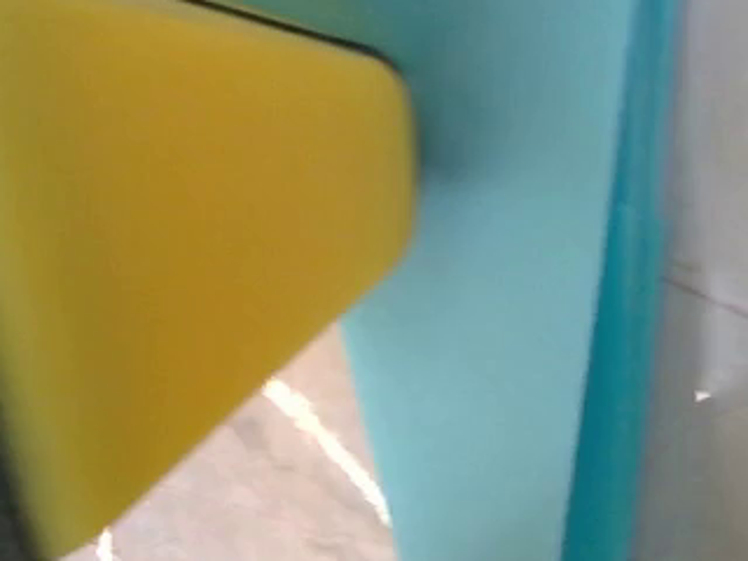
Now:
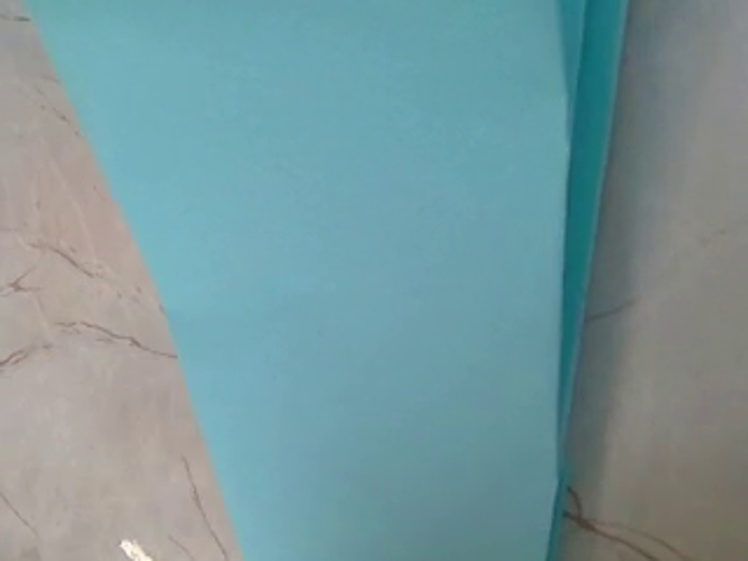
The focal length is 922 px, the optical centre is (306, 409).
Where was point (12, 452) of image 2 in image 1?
hidden
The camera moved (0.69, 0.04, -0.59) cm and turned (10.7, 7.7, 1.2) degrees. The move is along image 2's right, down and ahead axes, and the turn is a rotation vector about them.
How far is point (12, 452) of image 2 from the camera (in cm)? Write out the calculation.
Match in image 1: hidden, so can't triangulate
Estimated depth ≈ 12.4 cm
